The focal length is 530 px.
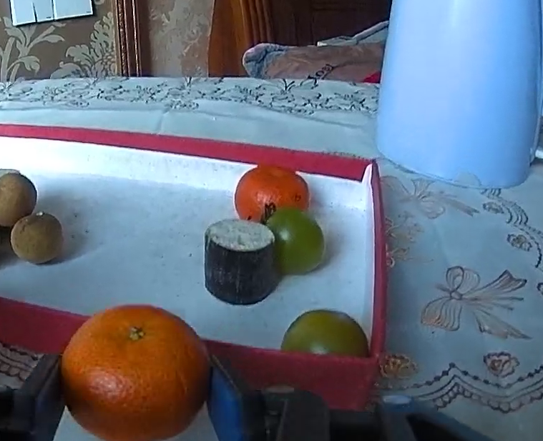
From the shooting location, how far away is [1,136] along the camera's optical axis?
1.233 ft

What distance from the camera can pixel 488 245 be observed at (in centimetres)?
32.6

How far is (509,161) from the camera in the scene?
1.371 feet

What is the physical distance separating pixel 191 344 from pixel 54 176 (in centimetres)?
28.5

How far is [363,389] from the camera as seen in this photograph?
185 mm

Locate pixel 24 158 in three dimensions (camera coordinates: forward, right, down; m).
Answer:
(0.378, -0.188, -0.050)

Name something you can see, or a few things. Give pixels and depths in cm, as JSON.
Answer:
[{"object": "round orange mandarin", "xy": [135, 385], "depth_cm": 11.8}]

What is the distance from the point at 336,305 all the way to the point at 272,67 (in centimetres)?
97.5

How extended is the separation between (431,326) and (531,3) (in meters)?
0.285

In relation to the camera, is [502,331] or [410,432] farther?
[502,331]

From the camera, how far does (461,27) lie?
38.2cm

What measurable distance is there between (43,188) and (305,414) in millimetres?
317

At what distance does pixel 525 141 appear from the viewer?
417 millimetres

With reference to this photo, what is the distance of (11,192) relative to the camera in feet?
0.854

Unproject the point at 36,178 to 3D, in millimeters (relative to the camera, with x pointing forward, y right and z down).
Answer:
(367, -173, -32)

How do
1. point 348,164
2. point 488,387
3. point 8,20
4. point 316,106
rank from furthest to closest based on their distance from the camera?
point 8,20, point 316,106, point 348,164, point 488,387

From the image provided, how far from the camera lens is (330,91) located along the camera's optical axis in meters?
0.641

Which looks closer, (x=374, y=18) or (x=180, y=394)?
(x=180, y=394)
